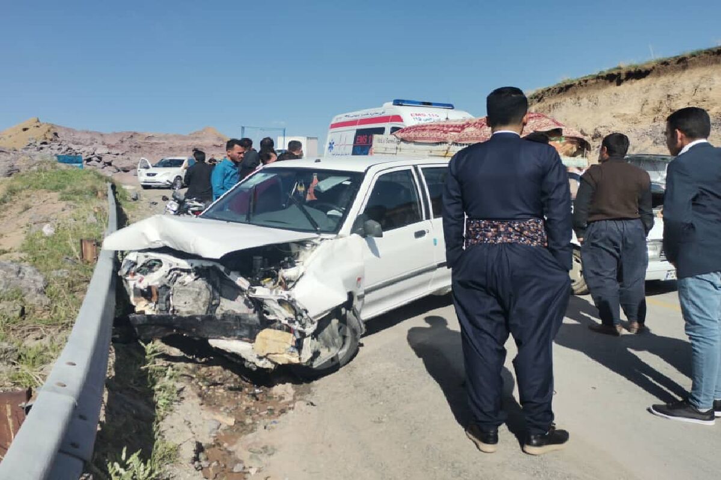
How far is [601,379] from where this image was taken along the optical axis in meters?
4.33

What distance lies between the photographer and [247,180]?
5.64 metres

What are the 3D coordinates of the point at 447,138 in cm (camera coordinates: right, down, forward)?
(163, -190, 994)

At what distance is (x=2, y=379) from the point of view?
350 centimetres

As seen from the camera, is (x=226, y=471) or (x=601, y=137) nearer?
(x=226, y=471)

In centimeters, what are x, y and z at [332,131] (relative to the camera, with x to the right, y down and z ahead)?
(-91, -354, 1731)

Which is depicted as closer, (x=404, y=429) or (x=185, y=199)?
(x=404, y=429)

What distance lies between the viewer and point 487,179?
3.10 meters

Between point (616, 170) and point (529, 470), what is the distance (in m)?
3.09

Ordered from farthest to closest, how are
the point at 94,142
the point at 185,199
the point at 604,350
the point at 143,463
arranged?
1. the point at 94,142
2. the point at 185,199
3. the point at 604,350
4. the point at 143,463

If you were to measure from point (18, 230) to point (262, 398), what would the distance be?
9.97 m

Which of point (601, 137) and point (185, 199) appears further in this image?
point (601, 137)

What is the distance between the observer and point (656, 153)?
19.0m

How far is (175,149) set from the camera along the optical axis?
70812 millimetres

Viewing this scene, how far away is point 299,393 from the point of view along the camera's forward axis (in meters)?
4.14

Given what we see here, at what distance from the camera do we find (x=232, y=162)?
7727 mm

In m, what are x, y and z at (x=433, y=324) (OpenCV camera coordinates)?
(0.78, 0.90, 5.67)

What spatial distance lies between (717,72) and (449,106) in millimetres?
10957

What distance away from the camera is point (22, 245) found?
8250 millimetres

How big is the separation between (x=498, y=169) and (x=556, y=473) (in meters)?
1.80

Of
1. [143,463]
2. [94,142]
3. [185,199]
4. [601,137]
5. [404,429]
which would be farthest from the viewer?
[94,142]

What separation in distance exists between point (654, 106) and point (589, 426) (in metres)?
19.7

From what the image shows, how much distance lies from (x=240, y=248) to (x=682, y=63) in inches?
824
